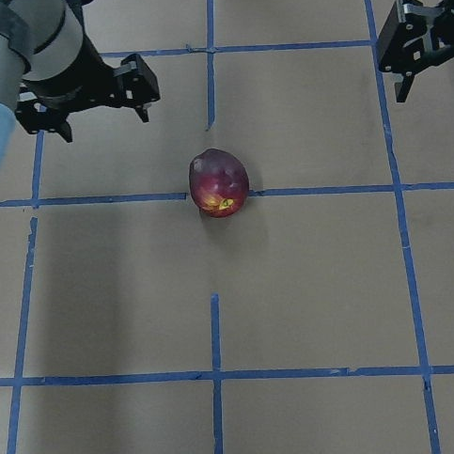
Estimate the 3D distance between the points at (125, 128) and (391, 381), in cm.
48.7
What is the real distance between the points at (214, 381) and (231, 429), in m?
0.057
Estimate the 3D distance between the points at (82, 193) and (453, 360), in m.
0.517
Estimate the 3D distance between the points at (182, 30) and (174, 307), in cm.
43.1
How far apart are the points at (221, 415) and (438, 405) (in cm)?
25.1
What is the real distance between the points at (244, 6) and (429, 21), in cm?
55.1
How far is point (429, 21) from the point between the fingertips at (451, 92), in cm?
10.3
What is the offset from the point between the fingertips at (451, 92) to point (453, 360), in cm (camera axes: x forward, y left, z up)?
19.7, -7.8, -28.3
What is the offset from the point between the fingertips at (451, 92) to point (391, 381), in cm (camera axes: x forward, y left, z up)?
19.0, -0.3, -30.6
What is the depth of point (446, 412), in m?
0.754
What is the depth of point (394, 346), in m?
0.791
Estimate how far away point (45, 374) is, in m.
0.797
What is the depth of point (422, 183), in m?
0.872
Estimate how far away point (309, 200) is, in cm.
87.0
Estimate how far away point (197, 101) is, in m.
0.947
